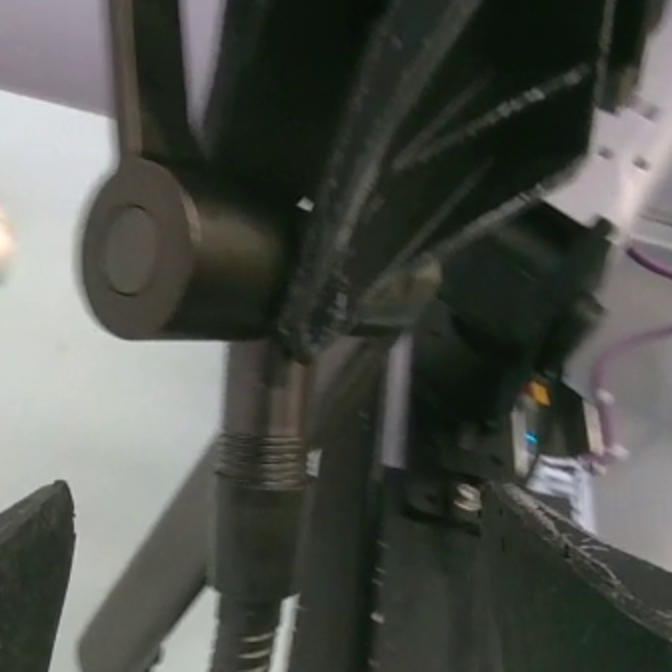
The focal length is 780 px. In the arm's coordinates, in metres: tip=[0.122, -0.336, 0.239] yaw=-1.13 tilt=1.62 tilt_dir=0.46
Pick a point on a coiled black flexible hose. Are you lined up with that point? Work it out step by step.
Coiled black flexible hose: pixel (245, 625)
Going straight down, the gripper lands at: (268, 523)
Gap right in the picture: about -0.001 m
Gap up in the picture: about -0.011 m
Picture right, in the arm's axes = (cos(yaw), sin(yaw)) = (cos(-1.13), sin(-1.13)) = (0.427, -0.904)
Picture up, in the arm's axes = (-sin(yaw), cos(yaw)) = (0.904, 0.427)
Move = gap right * picture right + gap up * picture up = -0.001 * (0.427, -0.904) + (-0.011) * (0.904, 0.427) = (-0.010, -0.004) m
New position = tip + move = (0.122, -0.336) + (-0.010, -0.004) = (0.112, -0.340) m
Length of the move = sqrt((-0.010)^2 + (-0.004)^2) = 0.011 m
Lined up (within 0.02 m)? 0.011 < 0.02, so yes
